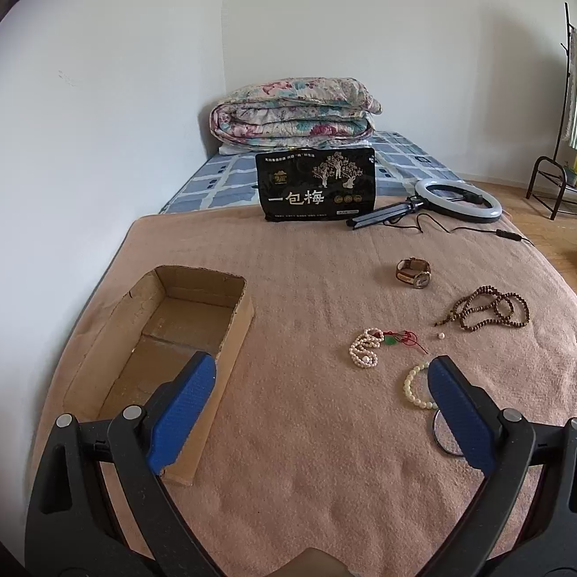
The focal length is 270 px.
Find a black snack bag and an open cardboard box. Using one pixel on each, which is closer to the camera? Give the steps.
Black snack bag: pixel (316, 184), depth ≈ 52.6 cm
Open cardboard box: pixel (158, 342), depth ≈ 32.4 cm
Depths: 32.4 < 52.6
Answer: open cardboard box
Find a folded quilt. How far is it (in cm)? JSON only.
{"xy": [294, 113], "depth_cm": 101.1}
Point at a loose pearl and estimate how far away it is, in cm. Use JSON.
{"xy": [441, 336], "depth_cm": 33.3}
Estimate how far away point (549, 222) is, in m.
1.304
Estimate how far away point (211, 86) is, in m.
1.034
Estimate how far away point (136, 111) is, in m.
0.509
